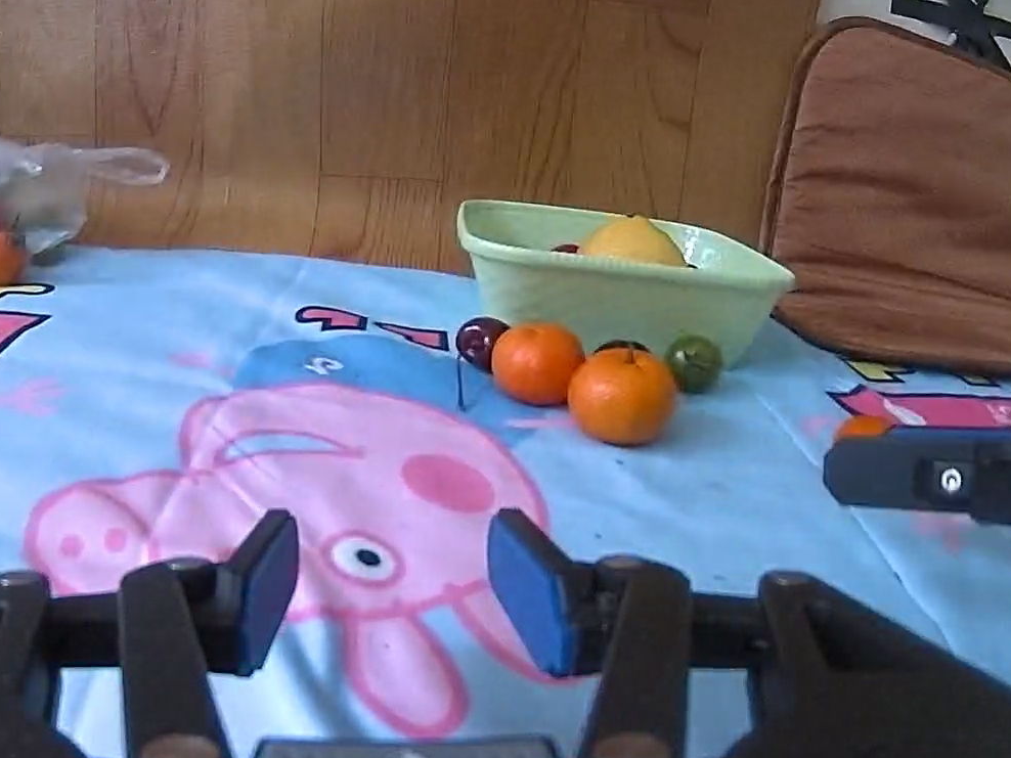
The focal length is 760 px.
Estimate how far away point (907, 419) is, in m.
0.31
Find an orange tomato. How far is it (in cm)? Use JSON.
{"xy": [536, 360], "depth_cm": 30.0}
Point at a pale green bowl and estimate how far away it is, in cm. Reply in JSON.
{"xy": [604, 300], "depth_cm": 34.2}
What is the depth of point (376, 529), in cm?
22.3
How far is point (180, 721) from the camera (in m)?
0.06
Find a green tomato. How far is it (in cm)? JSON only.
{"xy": [695, 360], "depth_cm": 32.5}
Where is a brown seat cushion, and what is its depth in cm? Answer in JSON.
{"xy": [934, 198], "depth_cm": 48.8}
